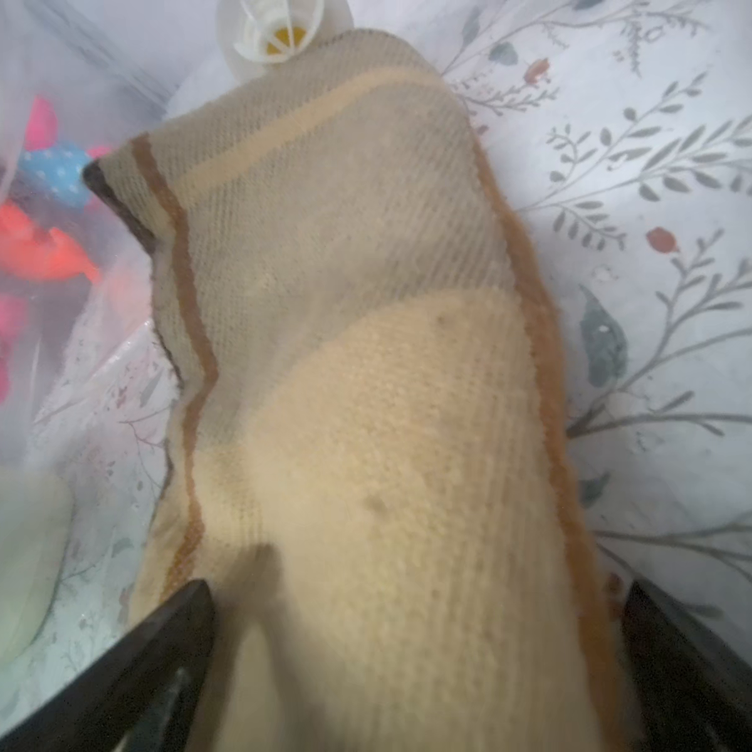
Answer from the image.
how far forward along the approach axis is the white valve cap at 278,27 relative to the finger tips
17.7 centimeters
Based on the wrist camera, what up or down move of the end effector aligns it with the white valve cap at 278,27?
Up 13.3 centimeters
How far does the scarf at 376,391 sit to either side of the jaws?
Left 0.9 centimeters
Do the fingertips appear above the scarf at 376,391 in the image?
No
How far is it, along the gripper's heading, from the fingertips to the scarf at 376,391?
1.1 centimeters
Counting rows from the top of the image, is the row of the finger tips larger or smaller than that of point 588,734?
Smaller
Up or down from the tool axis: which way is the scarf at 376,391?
Up
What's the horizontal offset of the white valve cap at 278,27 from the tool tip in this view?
Left 6.7 centimeters
